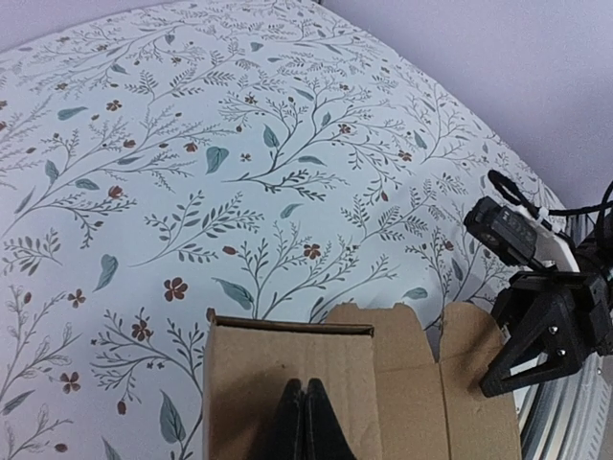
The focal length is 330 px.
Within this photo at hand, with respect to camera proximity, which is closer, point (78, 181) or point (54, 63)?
point (78, 181)

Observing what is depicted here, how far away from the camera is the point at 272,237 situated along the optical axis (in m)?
0.24

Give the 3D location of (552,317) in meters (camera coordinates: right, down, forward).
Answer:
(0.163, 0.061, 0.166)

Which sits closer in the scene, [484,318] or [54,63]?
[484,318]

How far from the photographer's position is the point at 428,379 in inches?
8.03

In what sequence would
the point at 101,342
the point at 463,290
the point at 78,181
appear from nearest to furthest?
the point at 101,342
the point at 78,181
the point at 463,290

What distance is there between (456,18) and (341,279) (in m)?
0.55

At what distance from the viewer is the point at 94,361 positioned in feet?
0.52

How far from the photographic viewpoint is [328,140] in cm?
32.6

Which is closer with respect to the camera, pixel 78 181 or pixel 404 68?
pixel 78 181

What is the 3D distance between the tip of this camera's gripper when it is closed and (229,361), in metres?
0.03

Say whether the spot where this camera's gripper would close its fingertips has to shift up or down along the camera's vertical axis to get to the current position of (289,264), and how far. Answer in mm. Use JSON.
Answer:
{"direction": "up", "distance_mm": 24}

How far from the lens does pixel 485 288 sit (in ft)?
0.93

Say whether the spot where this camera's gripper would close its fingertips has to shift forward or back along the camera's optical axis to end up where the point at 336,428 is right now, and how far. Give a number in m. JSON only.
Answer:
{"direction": "back", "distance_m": 0.027}

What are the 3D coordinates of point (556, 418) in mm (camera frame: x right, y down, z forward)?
(258, 197, 222)

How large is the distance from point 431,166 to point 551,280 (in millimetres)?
204

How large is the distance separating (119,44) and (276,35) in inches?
8.95

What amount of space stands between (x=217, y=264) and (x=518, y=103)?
578mm

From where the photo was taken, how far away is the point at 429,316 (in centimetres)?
24.7

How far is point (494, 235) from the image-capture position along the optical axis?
199mm

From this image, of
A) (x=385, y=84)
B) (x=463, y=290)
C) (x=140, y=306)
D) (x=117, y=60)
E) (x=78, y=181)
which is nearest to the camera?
(x=140, y=306)

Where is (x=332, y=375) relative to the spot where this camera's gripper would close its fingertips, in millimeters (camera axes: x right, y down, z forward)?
(10, -1, 11)

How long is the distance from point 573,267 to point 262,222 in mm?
244

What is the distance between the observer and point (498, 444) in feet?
0.58

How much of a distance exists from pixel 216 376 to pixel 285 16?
0.57 m

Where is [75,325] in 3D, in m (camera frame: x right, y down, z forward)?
(-0.144, 0.063, 0.165)

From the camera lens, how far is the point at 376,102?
403 millimetres
